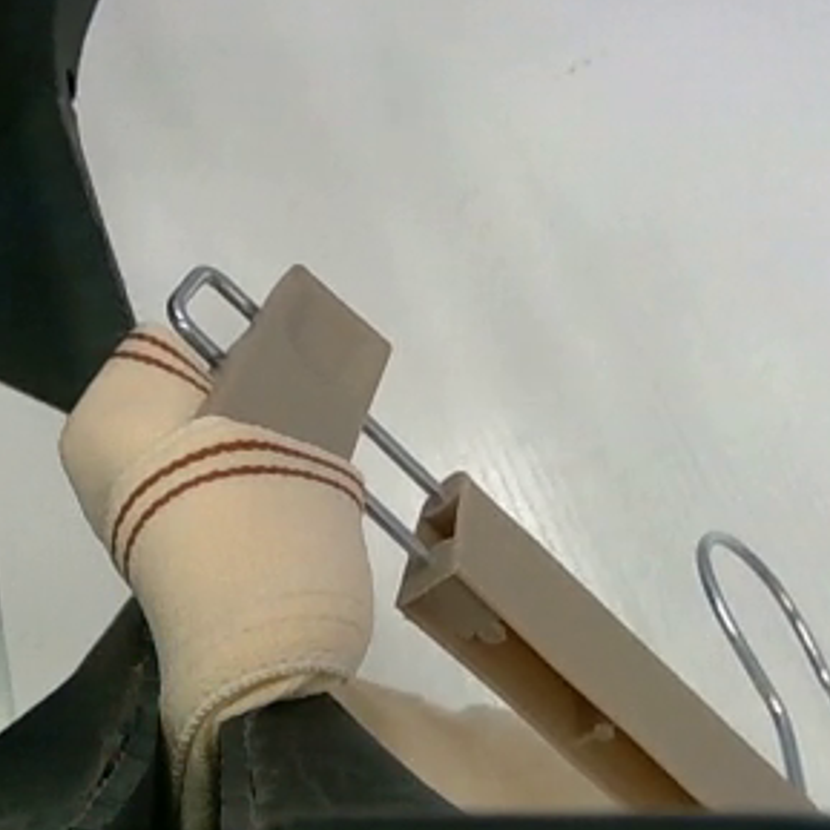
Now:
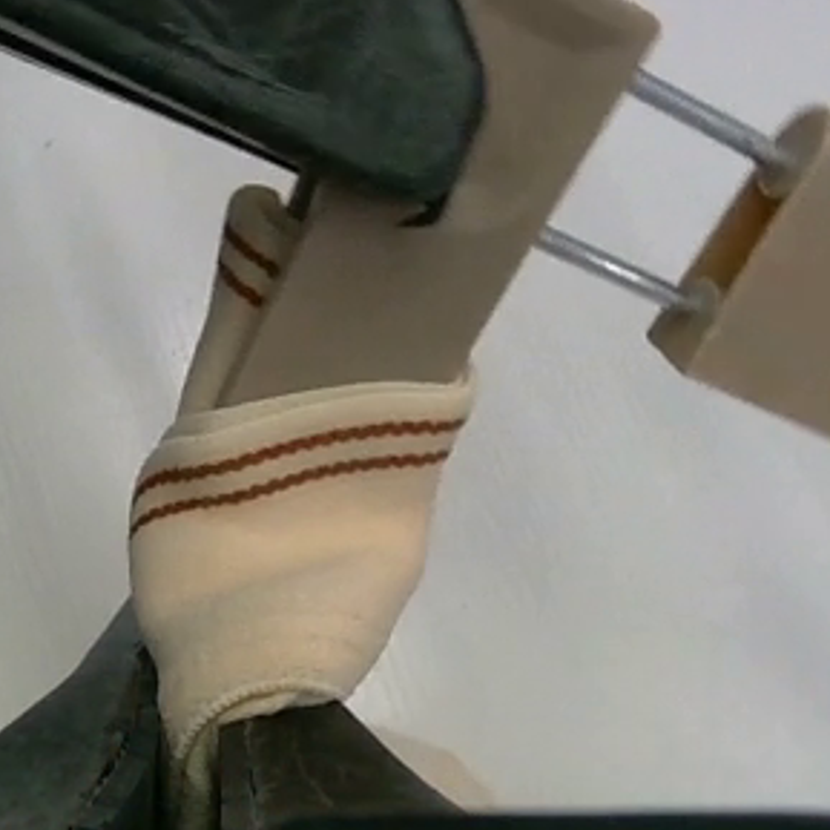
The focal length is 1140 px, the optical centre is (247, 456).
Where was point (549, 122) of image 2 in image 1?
moved
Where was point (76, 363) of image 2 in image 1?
hidden
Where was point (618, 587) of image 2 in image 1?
[710, 684]
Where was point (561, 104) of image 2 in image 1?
moved
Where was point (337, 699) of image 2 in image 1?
on the gripper
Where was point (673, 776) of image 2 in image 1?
out of view
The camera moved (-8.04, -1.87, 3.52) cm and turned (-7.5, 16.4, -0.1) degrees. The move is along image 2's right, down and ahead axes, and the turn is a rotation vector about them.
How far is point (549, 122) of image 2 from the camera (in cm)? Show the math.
In image 1: it moved, so can't triangulate
Estimated depth ≈ 10.1 cm
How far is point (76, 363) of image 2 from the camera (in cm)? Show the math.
In image 1: hidden, so can't triangulate
Estimated depth ≈ 38.6 cm
